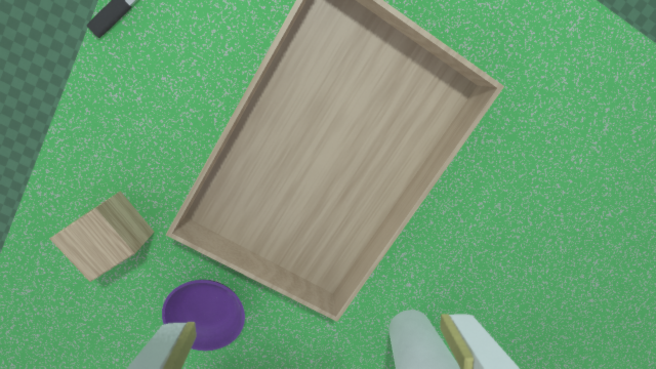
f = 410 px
Is the bowl located at (207, 313) more remote from the camera than the plug located at (109, 16)?
[1] No [2] Yes
2

Tell me how far it is between the cup located at (418, 343) and the block located at (104, 237).
[1] 100.5 cm [2] 182.1 cm [3] 30.6 cm [4] 55.5 cm
3

What's the camera's distance to the block located at (104, 237)?
[1] 71.3 cm [2] 35.8 cm
2

Let me know the depth of point (215, 40).
[1] 7.2 cm [2] 21.2 cm [3] 36.5 cm [4] 12.3 cm
3

What's the distance to point (331, 114) from the camera position?
[1] 70.6 cm [2] 38.7 cm [3] 234.9 cm [4] 128.7 cm
2

How far is the bowl located at (207, 313) from point (258, 177)?
[1] 7.5 cm [2] 16.2 cm [3] 35.0 cm [4] 3.5 cm
2

